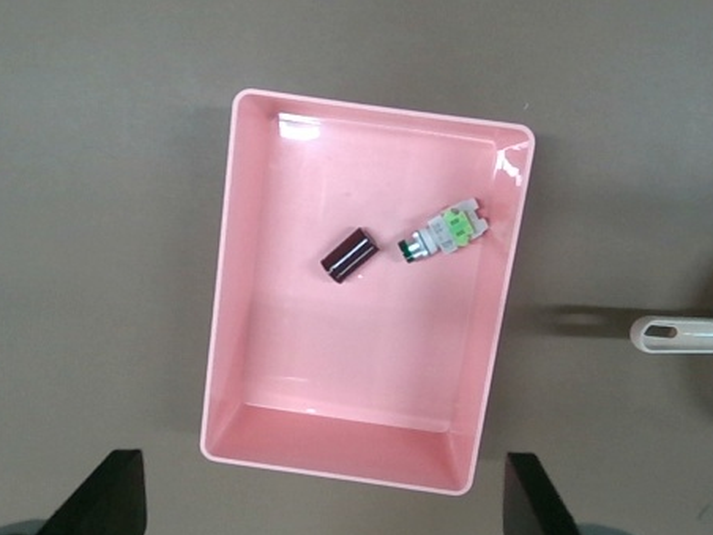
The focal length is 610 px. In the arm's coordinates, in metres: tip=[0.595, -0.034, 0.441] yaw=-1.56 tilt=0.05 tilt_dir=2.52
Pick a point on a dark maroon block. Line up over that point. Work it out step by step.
Dark maroon block: at (350, 256)
Spot straight below the gripper: (367, 261)
Error right in the picture ≈ -0.015 m
Error up in the picture ≈ 0.009 m
Picture right, in the arm's axes = (cos(yaw), sin(yaw)) = (cos(-1.56), sin(-1.56)) = (0.011, -1.000)
Picture up, in the arm's axes = (-sin(yaw), cos(yaw)) = (1.000, 0.011)
Move = error right × picture right + error up × picture up = -0.015 × (0.011, -1.000) + 0.009 × (1.000, 0.011) = (0.009, 0.015) m
New position = tip + move = (0.595, -0.034) + (0.009, 0.015) = (0.604, -0.019) m
Length of the move = √(0.009² + 0.015²) = 0.017 m
Lined up to begin with (within 0.02 m)? 0.017 < 0.02, so yes
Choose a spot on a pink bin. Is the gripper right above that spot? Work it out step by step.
Pink bin: at (220, 283)
Spot straight below the gripper: (367, 261)
Error right in the picture ≈ -0.120 m
Error up in the picture ≈ -0.002 m
Picture right, in the arm's axes = (cos(yaw), sin(yaw)) = (cos(-1.56), sin(-1.56)) = (0.011, -1.000)
Picture up, in the arm's axes = (-sin(yaw), cos(yaw)) = (1.000, 0.011)
Move = error right × picture right + error up × picture up = -0.120 × (0.011, -1.000) + (-0.002) × (1.000, 0.011) = (-0.003, 0.120) m
New position = tip + move = (0.595, -0.034) + (-0.003, 0.120) = (0.592, 0.086) m
Length of the move = √((-0.003)² + 0.120²) = 0.120 m
Lined up (within 0.02 m)? 0.120 ≥ 0.02, so no
